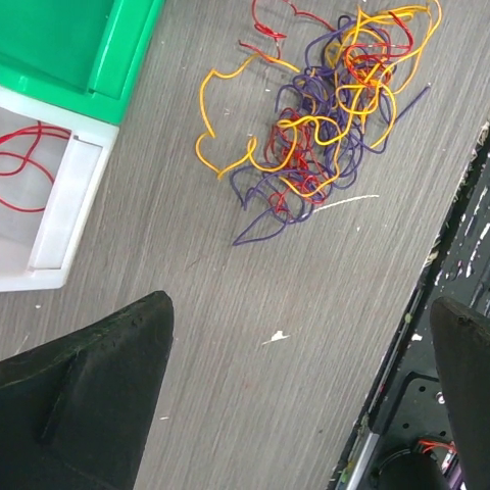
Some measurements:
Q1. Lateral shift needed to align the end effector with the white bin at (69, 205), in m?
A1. Left by 0.152 m.

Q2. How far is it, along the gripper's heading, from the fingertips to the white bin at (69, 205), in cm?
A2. About 12.3 cm.

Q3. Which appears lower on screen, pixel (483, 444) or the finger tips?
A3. Pixel (483, 444).

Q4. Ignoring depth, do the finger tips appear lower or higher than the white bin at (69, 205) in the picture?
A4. Lower.

